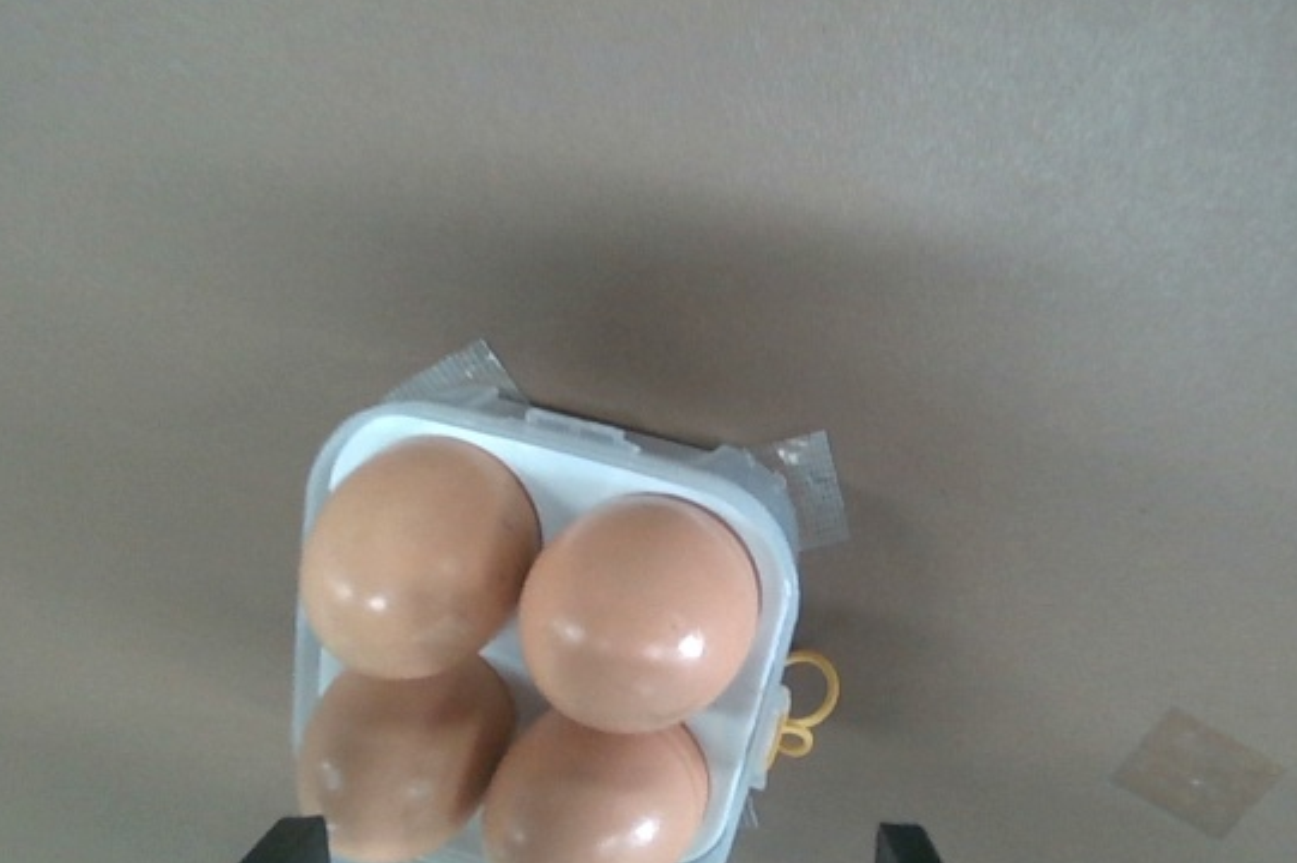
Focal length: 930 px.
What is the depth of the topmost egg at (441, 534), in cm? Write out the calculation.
True span ≈ 4.7 cm
Opposite edges: (327, 649), (507, 469)
Span in pixels = √((507 − 327)² + (649 − 469)²) = 255 px
Distance = focal length × true span / span in pixels = 930 × 4.7 / 255 = 17.1 cm
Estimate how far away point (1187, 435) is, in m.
0.19
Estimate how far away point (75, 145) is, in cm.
21.5
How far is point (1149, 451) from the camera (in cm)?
18.9
